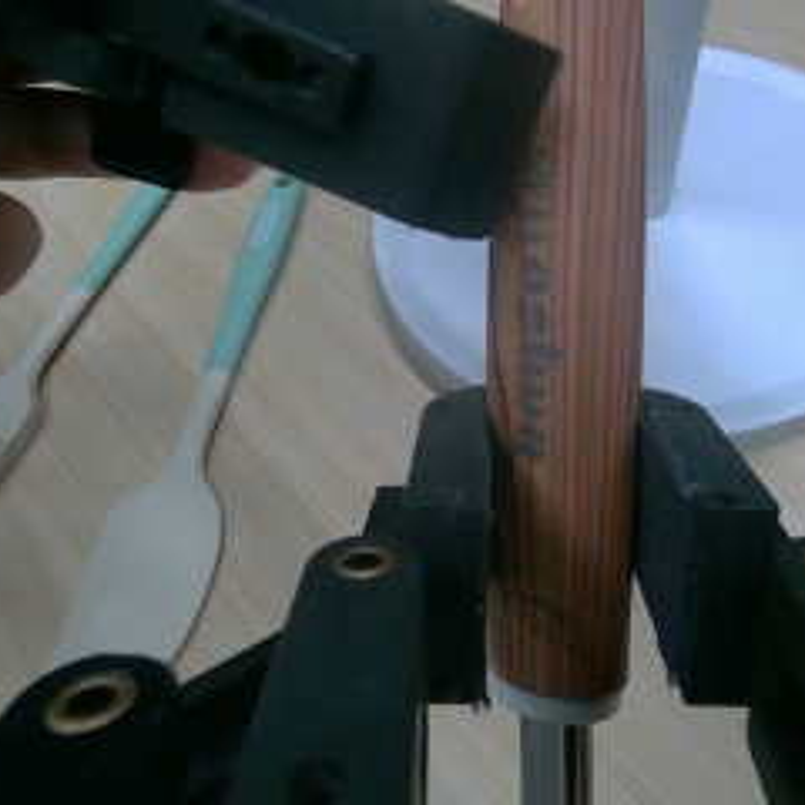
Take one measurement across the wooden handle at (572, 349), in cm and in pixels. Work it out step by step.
True size ≈ 1.7 cm
Edge pixels: (492, 347), (639, 351)
Apparent size = √((639 - 492)² + (351 - 347)²) = 147 px
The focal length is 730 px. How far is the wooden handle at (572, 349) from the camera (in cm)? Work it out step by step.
Depth = focal length × true size / apparent size = 730 × 1.7 / 147 = 8.4 cm
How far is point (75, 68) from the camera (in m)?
0.083
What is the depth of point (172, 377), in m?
0.263
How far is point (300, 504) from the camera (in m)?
0.231
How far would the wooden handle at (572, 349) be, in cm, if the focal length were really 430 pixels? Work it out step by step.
Depth = focal length × true size / apparent size = 430 × 1.7 / 147 = 5.0 cm
